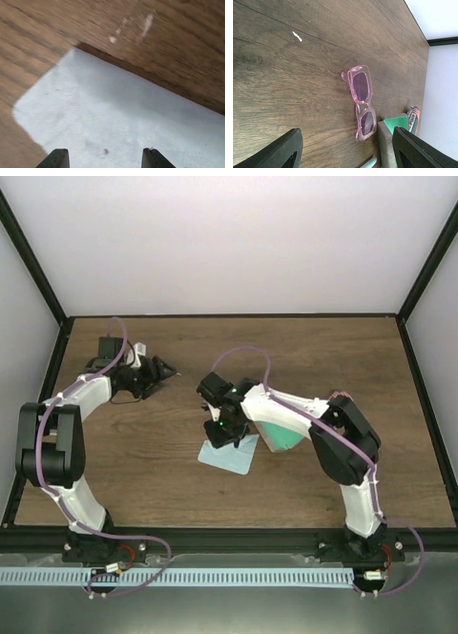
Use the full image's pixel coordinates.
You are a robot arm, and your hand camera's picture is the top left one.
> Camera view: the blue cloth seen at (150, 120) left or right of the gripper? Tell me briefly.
To line up with the blue cloth seen at (150, 120), the gripper must shift right.
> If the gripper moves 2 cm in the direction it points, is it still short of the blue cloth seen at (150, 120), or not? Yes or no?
Yes.
